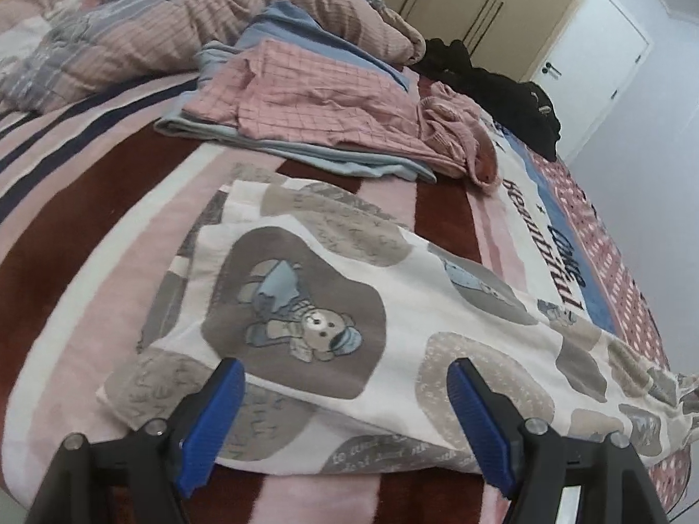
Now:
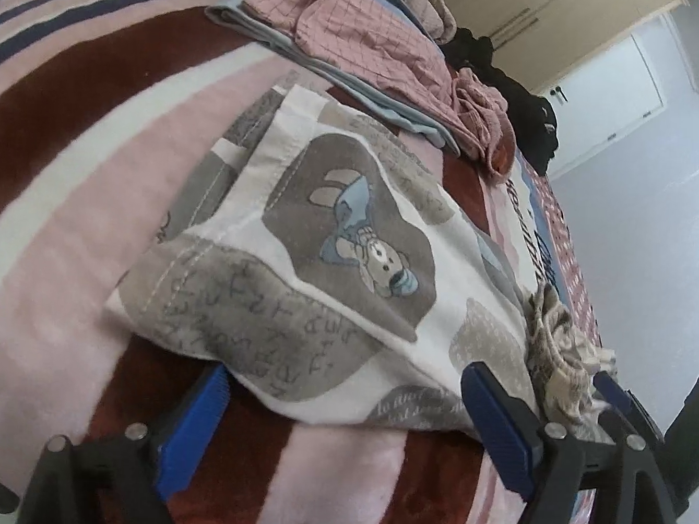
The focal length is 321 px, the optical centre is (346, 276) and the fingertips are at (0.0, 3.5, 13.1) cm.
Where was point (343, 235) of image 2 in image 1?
[274, 318]
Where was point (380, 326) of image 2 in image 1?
[308, 392]
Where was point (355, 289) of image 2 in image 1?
[280, 364]
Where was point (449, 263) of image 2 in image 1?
[407, 304]
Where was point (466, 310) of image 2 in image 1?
[425, 349]
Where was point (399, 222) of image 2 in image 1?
[340, 285]
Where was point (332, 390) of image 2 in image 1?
[286, 447]
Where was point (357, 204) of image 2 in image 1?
[281, 288]
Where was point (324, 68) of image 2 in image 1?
[273, 146]
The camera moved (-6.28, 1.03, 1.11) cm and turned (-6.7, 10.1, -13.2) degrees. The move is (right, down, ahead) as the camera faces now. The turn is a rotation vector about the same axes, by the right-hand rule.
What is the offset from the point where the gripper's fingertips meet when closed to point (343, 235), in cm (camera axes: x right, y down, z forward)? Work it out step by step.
In image 1: (274, 318)
Lens distortion: small
With the camera's turn undone = (274, 318) rotated by (6.7, -10.1, 13.2) degrees = (209, 257)
Parallax in x = 209 - 343 = -134 px
Pixels from centre = 209 - 346 = -137 px
Depth = (focal length * move right - pixels from centre * move ahead) / parallax = (321 * (-6.28) - (-137) * 1.11) / (-134) = (-2015.88 - (-152.07)) / (-134) = -1863.81 / (-134) = 13.9 cm
Right of the camera = (x - centre x) * depth / focal length = (343 - 346) * 13.9 / 321 = -0.1 cm
Down from the camera = (y - centre y) * depth / focal length = (235 - 276) * 13.9 / 321 = -1.8 cm
Offset = (right, down, depth) - fingertips = (-0.1, -1.8, 13.9) - (0.0, 3.5, 13.1) = (-0.1, -5.3, 0.8) cm
Would the fingertips close on that exact spot? no
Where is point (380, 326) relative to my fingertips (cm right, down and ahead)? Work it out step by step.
In image 1: (308, 392)
Lens distortion: small
With the camera's turn undone = (308, 392) rotated by (6.7, -10.1, 13.2) degrees = (230, 337)
Parallax in x = 230 - 380 = -150 px
Pixels from centre = 230 - 346 = -116 px
Depth = (focal length * move right - pixels from centre * move ahead) / parallax = (321 * (-6.28) - (-116) * 1.11) / (-150) = (-2015.88 - (-128.76)) / (-150) = -1887.12 / (-150) = 12.6 cm
Right of the camera = (x - centre x) * depth / focal length = (380 - 346) * 12.6 / 321 = 1.3 cm
Down from the camera = (y - centre y) * depth / focal length = (326 - 276) * 12.6 / 321 = 2.0 cm
Offset = (right, down, depth) - fingertips = (1.3, 2.0, 12.6) - (0.0, 3.5, 13.1) = (1.3, -1.5, -0.5) cm
Would the fingertips close on that exact spot? maybe
